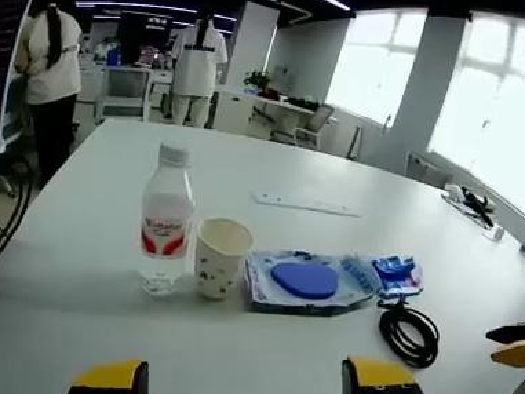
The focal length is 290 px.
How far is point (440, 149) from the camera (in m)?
2.449
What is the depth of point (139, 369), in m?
0.098
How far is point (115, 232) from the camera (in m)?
0.412
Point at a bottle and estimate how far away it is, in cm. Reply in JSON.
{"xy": [168, 200], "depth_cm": 26.8}
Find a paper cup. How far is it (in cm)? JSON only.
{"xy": [223, 239], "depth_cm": 35.4}
